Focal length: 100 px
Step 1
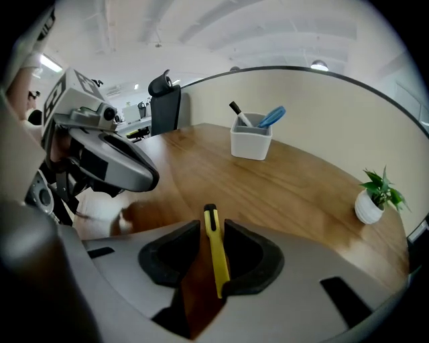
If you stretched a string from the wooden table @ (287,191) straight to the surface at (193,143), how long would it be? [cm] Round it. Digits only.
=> 29
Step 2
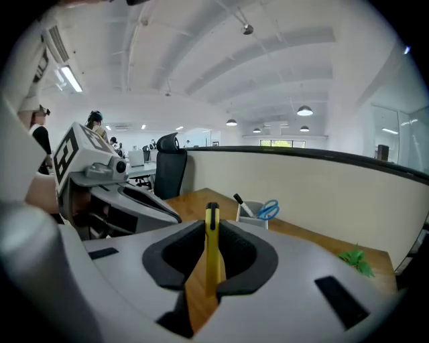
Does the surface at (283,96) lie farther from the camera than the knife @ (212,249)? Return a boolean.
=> True
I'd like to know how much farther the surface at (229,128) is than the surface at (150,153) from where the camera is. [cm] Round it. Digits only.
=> 347
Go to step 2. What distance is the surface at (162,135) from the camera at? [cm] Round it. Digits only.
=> 474
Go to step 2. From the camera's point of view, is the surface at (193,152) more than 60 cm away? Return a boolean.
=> True
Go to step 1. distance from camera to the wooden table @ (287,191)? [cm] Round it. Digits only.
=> 15
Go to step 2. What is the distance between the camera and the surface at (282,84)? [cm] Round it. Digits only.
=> 259
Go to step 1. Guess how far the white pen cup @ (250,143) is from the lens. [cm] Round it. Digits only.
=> 21
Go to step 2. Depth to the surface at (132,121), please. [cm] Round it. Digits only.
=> 320
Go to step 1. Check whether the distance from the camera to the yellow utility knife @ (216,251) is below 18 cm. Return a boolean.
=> True
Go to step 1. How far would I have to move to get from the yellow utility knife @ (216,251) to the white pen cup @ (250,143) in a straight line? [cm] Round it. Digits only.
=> 20
